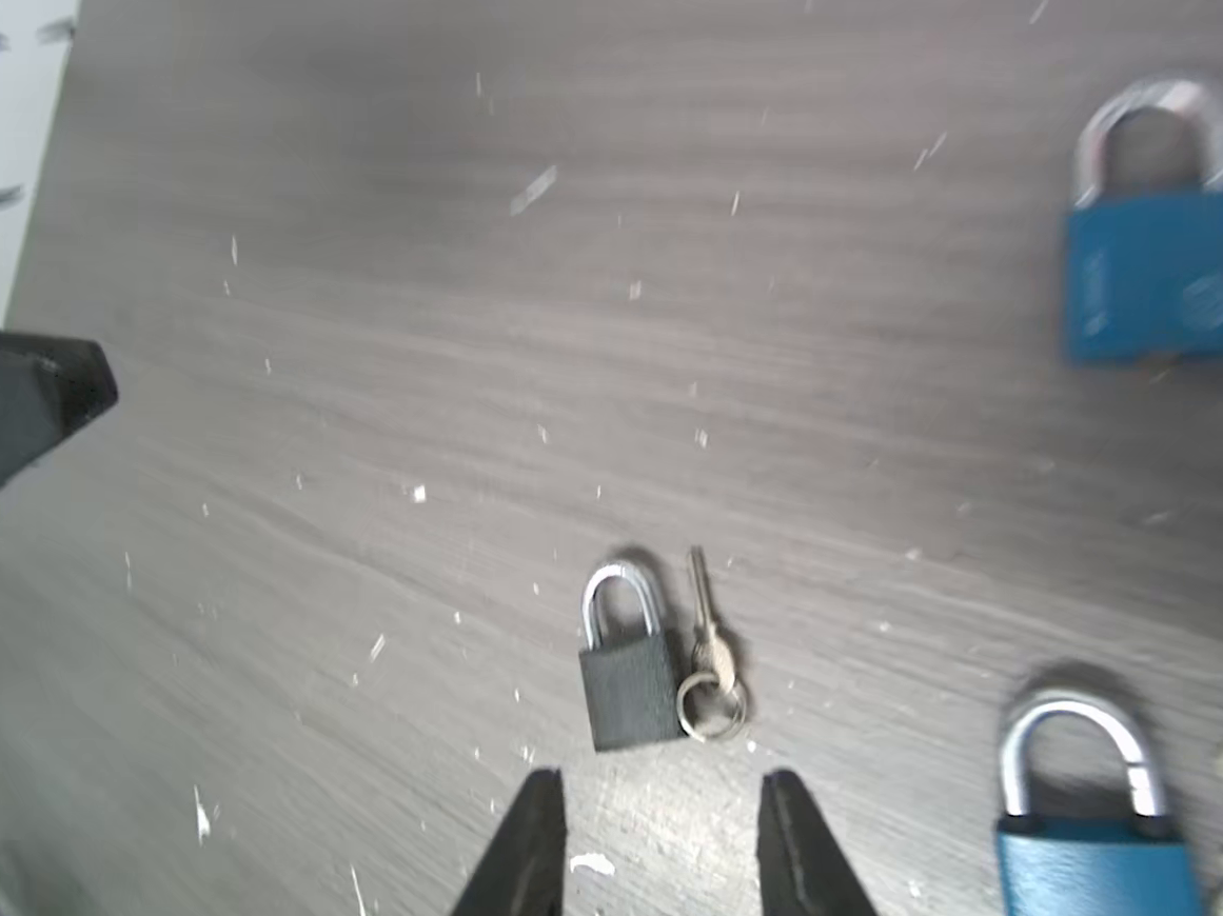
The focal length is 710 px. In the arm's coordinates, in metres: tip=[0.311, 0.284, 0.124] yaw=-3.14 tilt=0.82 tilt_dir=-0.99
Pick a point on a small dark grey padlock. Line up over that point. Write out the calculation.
Small dark grey padlock: pixel (631, 674)
Where the gripper would land: (867, 675)
Error right in the image ≈ -0.067 m
Error up in the image ≈ -0.003 m
Image right, in the arm's axes = (cos(yaw), sin(yaw)) = (cos(-3.14), sin(-3.14)) = (-1.000, -0.002)
Image up, in the arm's axes = (-sin(yaw), cos(yaw)) = (0.002, -1.000)
Move = error right * image right + error up * image up = -0.067 * (-1.000, -0.002) + (-0.003) * (0.002, -1.000) = (0.067, 0.003) m
New position = tip + move = (0.311, 0.284) + (0.067, 0.003) = (0.378, 0.287) m
Distance to move = sqrt(0.067^2 + 0.003^2) = 0.067 m
Lined up before the move (within 0.02 m)? 0.067 >= 0.02, so no
